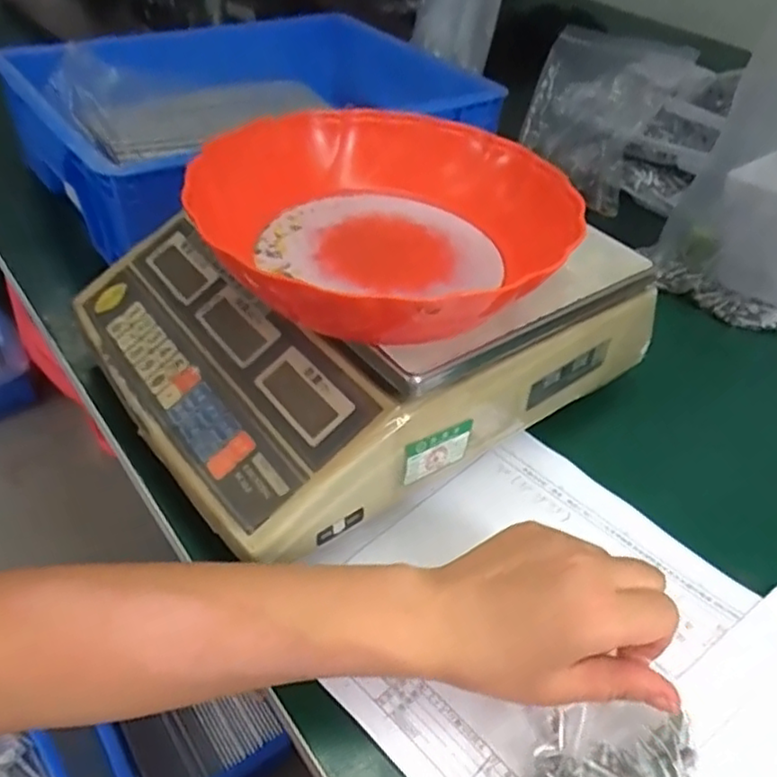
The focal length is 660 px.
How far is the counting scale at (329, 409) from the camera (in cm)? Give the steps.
Edges: (79, 323), (654, 323)
Actual size: about 39.7 cm
Apparent size = 654 - 79 = 575 px
Distance = focal length * actual size / apparent size = 660 * 39.7 / 575 = 45.6 cm
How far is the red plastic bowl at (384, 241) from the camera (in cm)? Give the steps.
Edges: (182, 187), (577, 248)
Actual size: about 22.8 cm
Apparent size = sqrt((577 - 182)^2 + (248 - 187)^2) = 400 px
Distance = focal length * actual size / apparent size = 660 * 22.8 / 400 = 37.6 cm
